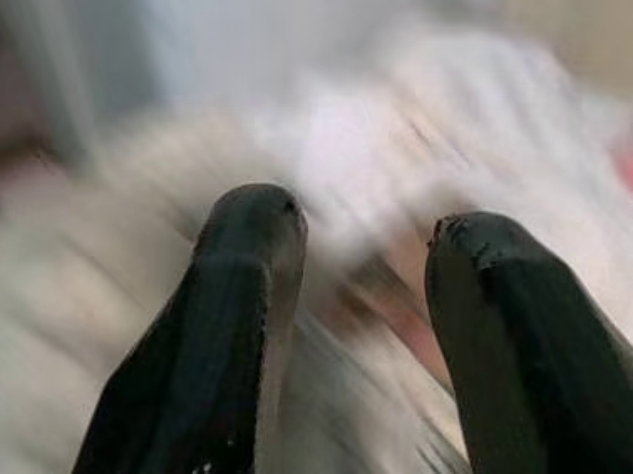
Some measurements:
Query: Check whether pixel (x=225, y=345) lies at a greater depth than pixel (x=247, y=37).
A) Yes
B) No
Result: B
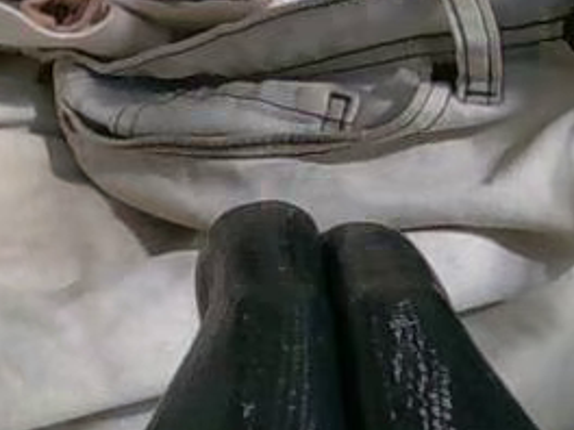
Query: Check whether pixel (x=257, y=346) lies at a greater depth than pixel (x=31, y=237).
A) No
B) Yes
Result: A
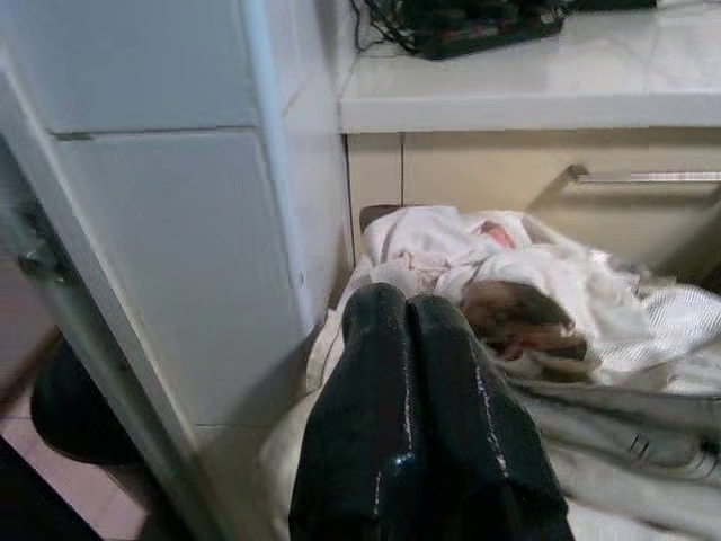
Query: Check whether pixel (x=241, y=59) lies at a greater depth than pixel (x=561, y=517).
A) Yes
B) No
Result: A
